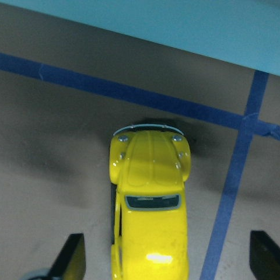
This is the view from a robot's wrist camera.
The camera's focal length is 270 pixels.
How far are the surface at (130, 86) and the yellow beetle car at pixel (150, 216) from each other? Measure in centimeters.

8.2 centimetres

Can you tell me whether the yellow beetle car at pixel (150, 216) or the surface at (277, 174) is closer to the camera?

the yellow beetle car at pixel (150, 216)

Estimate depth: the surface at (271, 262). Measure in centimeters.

11.8 centimetres

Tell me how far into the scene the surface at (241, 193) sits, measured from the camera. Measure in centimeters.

18.1 centimetres

